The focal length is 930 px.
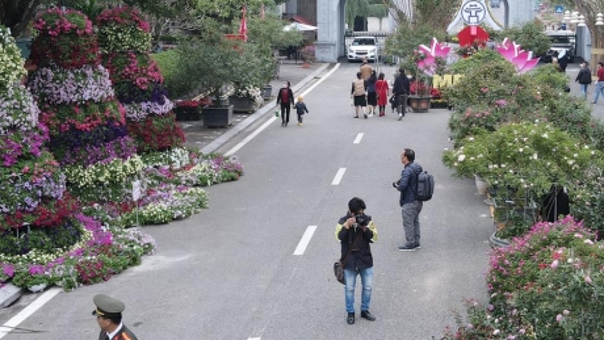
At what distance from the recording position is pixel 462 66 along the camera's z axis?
94.8 ft

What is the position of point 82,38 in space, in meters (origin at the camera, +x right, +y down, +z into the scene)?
(-3.72, -2.23, 15.97)

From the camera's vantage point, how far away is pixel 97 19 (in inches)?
770

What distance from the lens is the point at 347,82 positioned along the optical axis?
144 feet

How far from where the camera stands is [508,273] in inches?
379

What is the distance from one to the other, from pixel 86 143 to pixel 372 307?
6884mm

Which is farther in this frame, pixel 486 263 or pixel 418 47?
pixel 418 47

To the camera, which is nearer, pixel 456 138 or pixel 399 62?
pixel 456 138

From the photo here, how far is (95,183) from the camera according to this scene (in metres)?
16.0

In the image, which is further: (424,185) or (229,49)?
(229,49)

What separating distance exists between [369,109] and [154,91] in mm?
12202

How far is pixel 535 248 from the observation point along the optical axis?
977 centimetres

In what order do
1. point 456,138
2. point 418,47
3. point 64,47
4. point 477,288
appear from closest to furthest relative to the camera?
point 477,288 → point 64,47 → point 456,138 → point 418,47

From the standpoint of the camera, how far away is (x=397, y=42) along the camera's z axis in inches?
1538

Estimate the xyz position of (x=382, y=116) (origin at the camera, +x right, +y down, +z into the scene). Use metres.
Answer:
(2.66, -1.77, 30.41)

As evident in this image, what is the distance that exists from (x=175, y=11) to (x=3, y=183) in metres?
13.2

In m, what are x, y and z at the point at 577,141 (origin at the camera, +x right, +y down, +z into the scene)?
(4.71, -0.49, 15.68)

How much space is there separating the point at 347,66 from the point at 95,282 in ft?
138

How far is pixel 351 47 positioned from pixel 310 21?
16.4m

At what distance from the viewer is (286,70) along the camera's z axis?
5041cm

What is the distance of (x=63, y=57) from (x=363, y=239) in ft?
24.7

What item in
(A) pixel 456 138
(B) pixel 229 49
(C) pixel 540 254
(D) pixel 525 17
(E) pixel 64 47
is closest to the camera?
(C) pixel 540 254

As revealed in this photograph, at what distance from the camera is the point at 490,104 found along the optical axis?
19.8 m
